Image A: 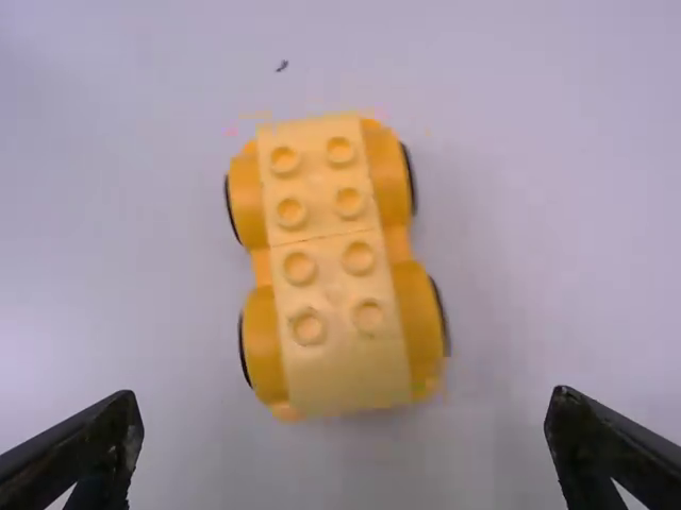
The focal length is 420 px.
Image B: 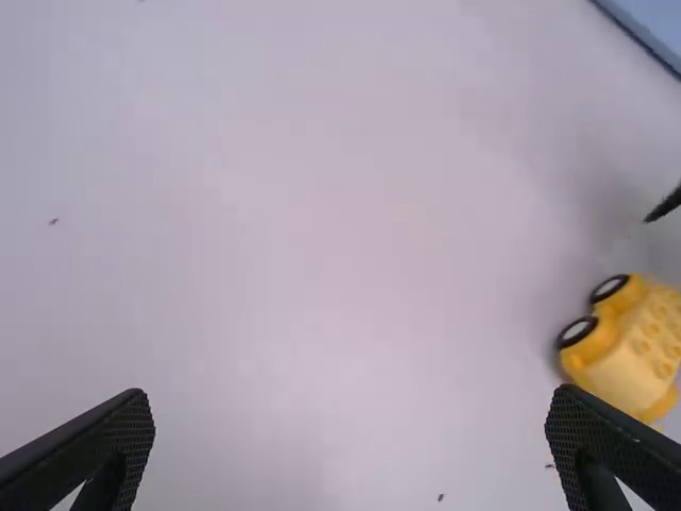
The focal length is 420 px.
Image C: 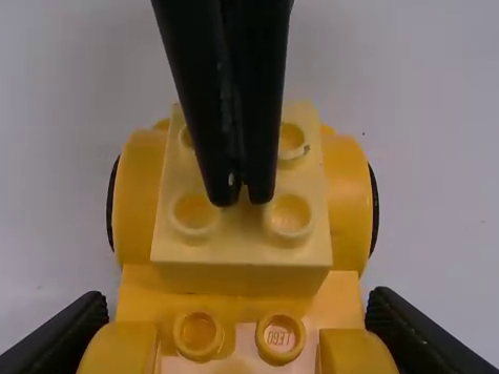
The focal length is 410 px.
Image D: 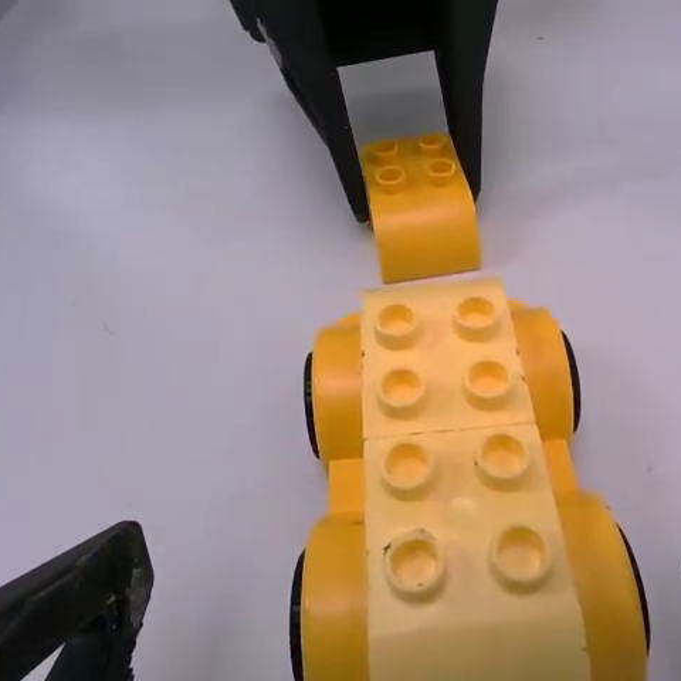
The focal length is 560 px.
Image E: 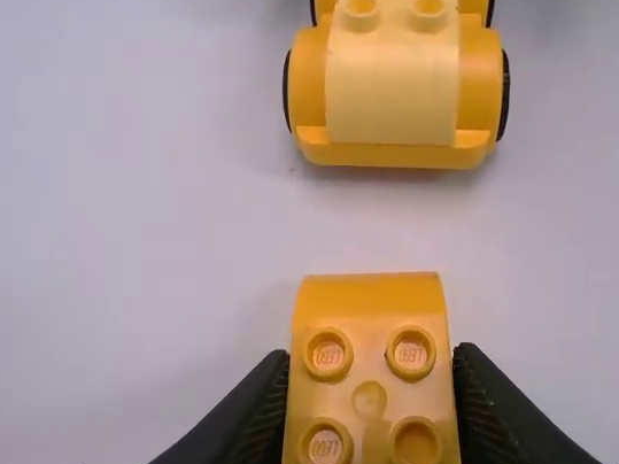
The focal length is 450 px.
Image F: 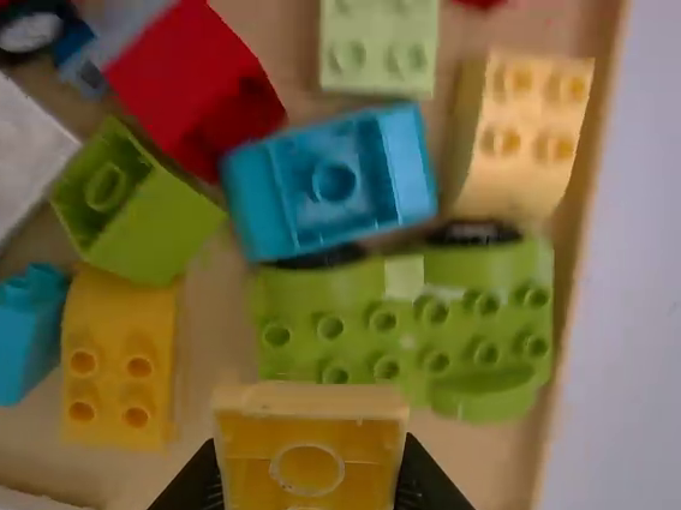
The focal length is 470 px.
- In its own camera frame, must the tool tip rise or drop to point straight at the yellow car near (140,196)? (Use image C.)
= up
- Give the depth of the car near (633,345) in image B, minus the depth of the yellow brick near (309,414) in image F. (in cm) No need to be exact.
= 15
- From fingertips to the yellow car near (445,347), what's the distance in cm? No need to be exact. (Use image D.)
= 4
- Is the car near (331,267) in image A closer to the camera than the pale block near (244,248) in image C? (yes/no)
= No
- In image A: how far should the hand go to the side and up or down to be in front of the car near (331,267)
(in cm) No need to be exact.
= 0 to the left, 2 up
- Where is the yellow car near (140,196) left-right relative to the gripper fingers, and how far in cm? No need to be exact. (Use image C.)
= 2 to the left
